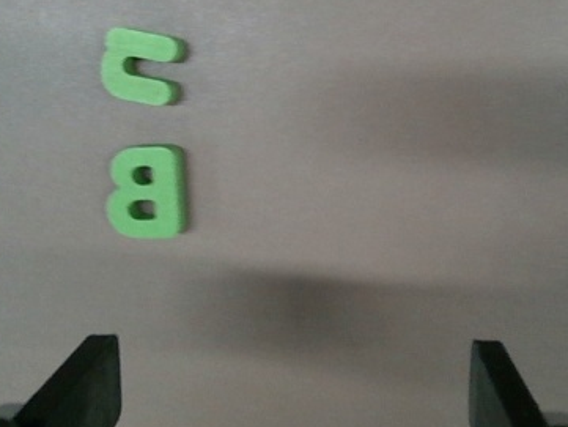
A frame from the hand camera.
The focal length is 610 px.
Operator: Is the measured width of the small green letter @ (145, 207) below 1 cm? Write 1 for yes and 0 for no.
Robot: 0
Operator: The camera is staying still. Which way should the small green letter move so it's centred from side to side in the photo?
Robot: right
